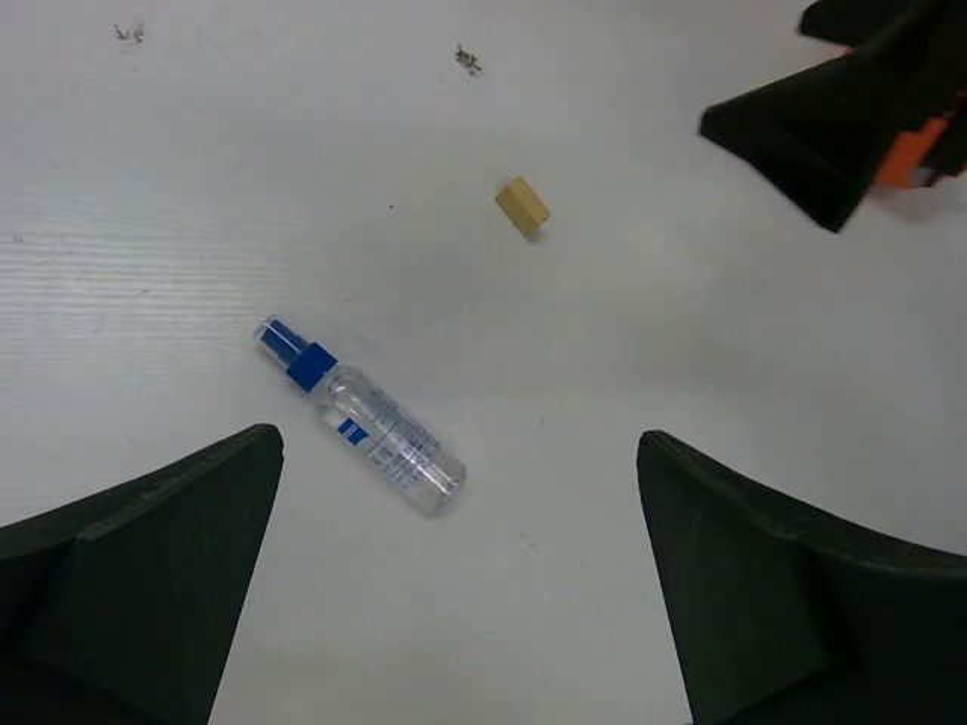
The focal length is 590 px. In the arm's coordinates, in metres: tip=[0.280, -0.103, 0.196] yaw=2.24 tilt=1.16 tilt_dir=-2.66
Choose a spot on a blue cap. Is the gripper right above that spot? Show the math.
Blue cap: at (307, 361)
Going straight down, the gripper lands at: (332, 476)
Gap right in the picture ~ -0.020 m
Gap up in the picture ~ 0.055 m
Picture right, in the arm's axes = (cos(yaw), sin(yaw)) = (cos(2.24), sin(2.24)) = (-0.620, 0.784)
Picture up, in the arm's axes = (-sin(yaw), cos(yaw)) = (-0.784, -0.620)
Move = gap right * picture right + gap up * picture up = -0.020 * (-0.620, 0.784) + 0.055 * (-0.784, -0.620) = (-0.031, -0.050) m
New position = tip + move = (0.280, -0.103) + (-0.031, -0.050) = (0.249, -0.153) m
Length of the move = sqrt((-0.031)**2 + (-0.050)**2) = 0.059 m
Lined up (within 0.02 m)? 0.059 >= 0.02, so no
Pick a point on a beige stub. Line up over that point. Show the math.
Beige stub: at (525, 210)
Going straight down, the gripper lands at: (332, 476)
Gap right in the picture ~ 0.104 m
Gap up in the picture ~ 0.165 m
Picture right, in the arm's axes = (cos(yaw), sin(yaw)) = (cos(2.24), sin(2.24)) = (-0.620, 0.784)
Picture up, in the arm's axes = (-sin(yaw), cos(yaw)) = (-0.784, -0.620)
Move = gap right * picture right + gap up * picture up = 0.104 * (-0.620, 0.784) + 0.165 * (-0.784, -0.620) = (-0.194, -0.021) m
New position = tip + move = (0.280, -0.103) + (-0.194, -0.021) = (0.086, -0.124) m
Length of the move = sqrt((-0.194)**2 + (-0.021)**2) = 0.195 m
Lined up already (within 0.02 m)? 0.195 >= 0.02, so no
